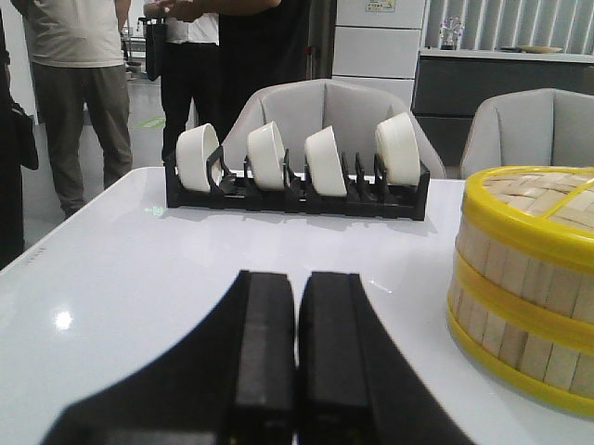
In this image, which is closer: pixel <475, 129> or pixel <238, 411>? Answer: pixel <238, 411>
Let me know the depth of pixel <342, 401>. Measure in centimetres. Number only. Answer: 7.4
Along the viewing direction, how far away is pixel <492, 283>? Measure in centimetres. Number only. Answer: 37.8
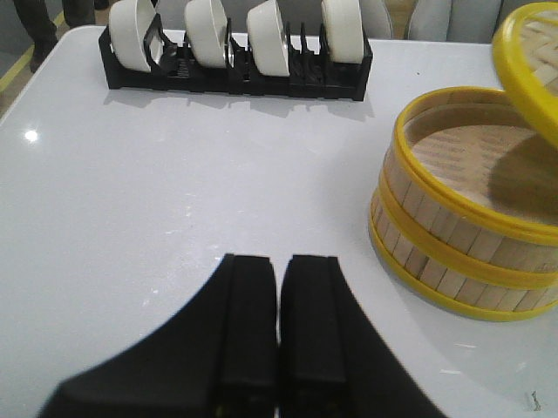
In this image, which is closer: pixel <443, 173> or pixel <246, 178>? Answer: pixel <443, 173>
Let me know the depth of pixel <121, 147>. Measure in centimetres. Number only. Answer: 57.0
Along the viewing direction, how far away is pixel <250, 51>? Measure in centimetres. Number only. Answer: 67.6
